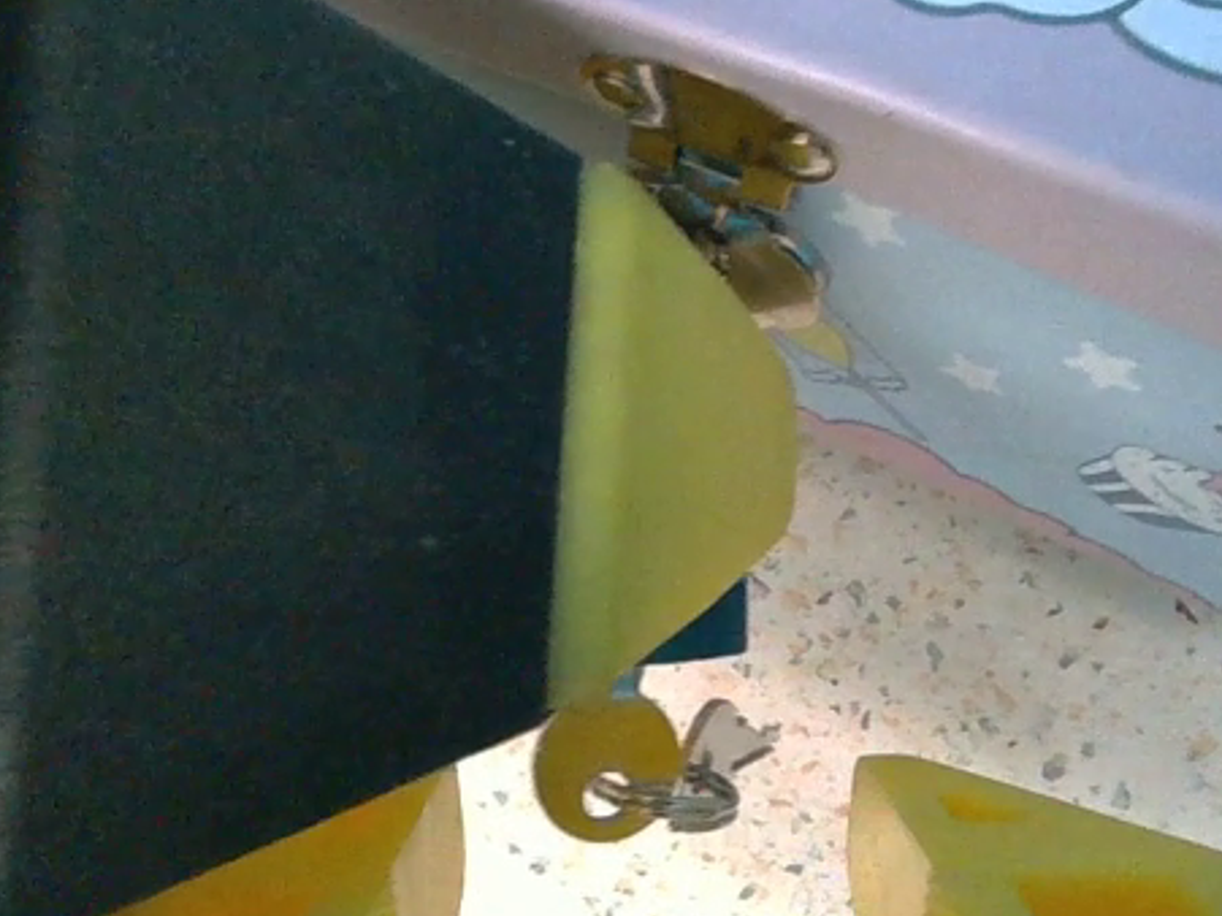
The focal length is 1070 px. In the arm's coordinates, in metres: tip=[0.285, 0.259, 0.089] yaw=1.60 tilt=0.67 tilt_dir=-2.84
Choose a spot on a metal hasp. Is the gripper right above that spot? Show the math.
Metal hasp: pixel (716, 153)
Going straight down, the gripper lands at: (755, 719)
Offset right in the image ≈ 0.009 m, ignoring height (the point only appears left of the landing spot because of the viewpoint)
Offset up in the image ≈ 0.055 m
Image right, in the arm's axes = (cos(yaw), sin(yaw)) = (cos(1.60), sin(1.60)) = (-0.029, 1.000)
Image up, in the arm's axes = (-sin(yaw), cos(yaw)) = (-1.000, -0.029)
Move = offset right × image right + offset up × image up = 0.009 × (-0.029, 1.000) + 0.055 × (-1.000, -0.029) = (-0.055, 0.007) m
Goal = tip + move = (0.285, 0.259) + (-0.055, 0.007) = (0.230, 0.266) m
Length of the move = √((-0.055)² + 0.007²) = 0.055 m
Lined up (within 0.02 m)? 0.055 ≥ 0.02, so no
